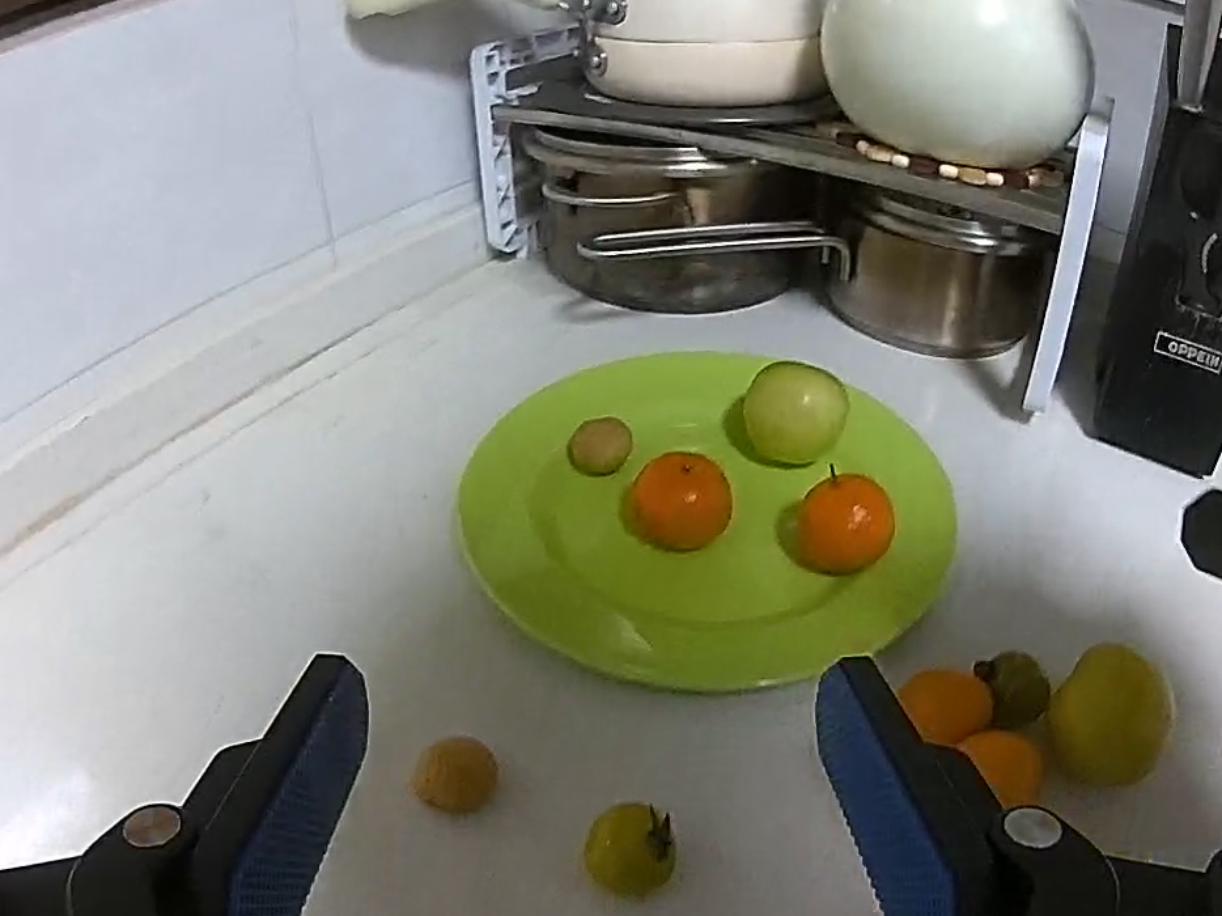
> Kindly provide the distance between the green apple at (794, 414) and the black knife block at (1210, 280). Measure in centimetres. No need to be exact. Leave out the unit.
24
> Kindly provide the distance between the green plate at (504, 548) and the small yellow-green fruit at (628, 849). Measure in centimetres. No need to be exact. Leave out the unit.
15
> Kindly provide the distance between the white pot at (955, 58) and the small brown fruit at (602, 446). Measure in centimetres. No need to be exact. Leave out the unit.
26
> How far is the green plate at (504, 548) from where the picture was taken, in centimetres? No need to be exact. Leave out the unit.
33
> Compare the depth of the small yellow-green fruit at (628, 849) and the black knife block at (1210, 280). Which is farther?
black knife block
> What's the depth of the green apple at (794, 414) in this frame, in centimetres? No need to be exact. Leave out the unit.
36
